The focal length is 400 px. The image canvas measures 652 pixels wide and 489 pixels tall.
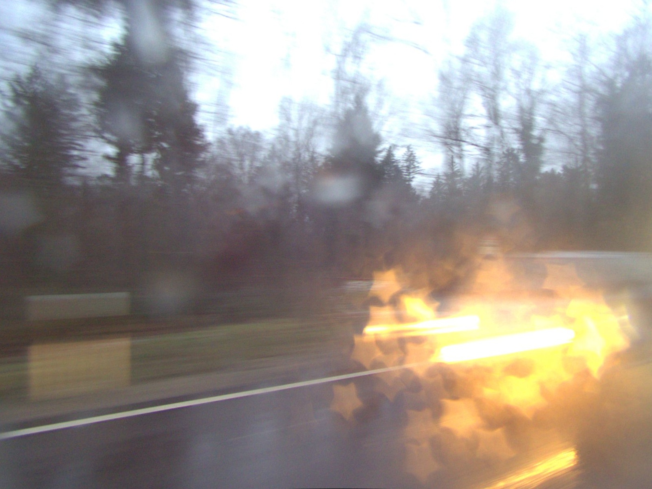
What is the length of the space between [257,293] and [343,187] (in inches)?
920

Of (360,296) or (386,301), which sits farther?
(360,296)

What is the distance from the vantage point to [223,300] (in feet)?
32.3

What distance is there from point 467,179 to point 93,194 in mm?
19262

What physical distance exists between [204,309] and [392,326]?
436 centimetres

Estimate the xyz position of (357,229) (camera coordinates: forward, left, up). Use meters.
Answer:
(39.37, -3.06, 1.45)

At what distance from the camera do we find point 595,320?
14.8 ft

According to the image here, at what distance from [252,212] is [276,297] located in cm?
466

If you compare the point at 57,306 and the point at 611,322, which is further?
the point at 57,306

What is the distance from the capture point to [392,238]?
21.6 metres

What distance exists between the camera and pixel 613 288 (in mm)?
4772

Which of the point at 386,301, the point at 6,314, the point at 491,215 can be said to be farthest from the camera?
the point at 491,215

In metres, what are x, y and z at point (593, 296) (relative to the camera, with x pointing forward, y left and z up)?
(4.74, -3.25, -0.61)

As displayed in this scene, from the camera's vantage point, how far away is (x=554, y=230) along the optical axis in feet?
80.1

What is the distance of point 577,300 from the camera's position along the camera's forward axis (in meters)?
4.78

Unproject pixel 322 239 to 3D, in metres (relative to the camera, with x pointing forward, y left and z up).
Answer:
(26.25, 0.25, 0.31)

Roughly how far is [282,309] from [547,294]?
6.58 meters

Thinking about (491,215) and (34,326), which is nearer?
(34,326)

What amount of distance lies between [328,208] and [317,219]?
1.79m

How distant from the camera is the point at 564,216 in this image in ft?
78.8

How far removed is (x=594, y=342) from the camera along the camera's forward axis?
436 cm

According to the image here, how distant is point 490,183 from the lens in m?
21.8

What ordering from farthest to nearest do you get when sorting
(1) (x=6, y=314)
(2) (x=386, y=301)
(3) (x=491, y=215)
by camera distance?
1. (3) (x=491, y=215)
2. (2) (x=386, y=301)
3. (1) (x=6, y=314)
